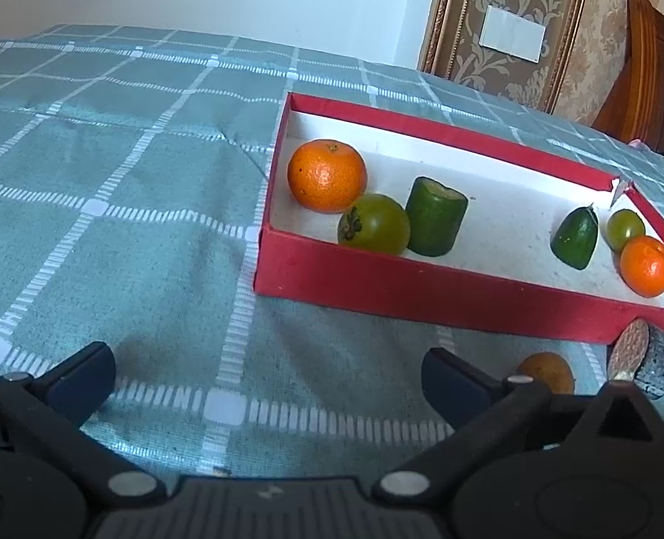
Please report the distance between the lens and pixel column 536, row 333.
about 0.211 m
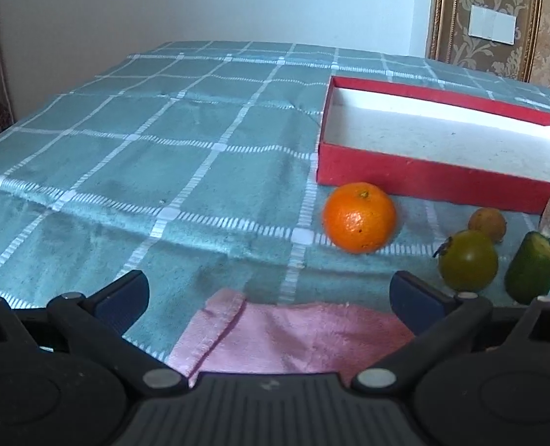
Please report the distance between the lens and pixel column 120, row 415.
about 0.051 m
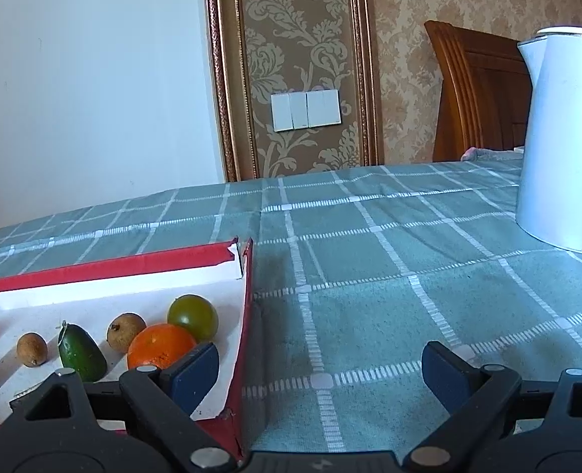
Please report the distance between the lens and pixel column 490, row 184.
about 0.518 m
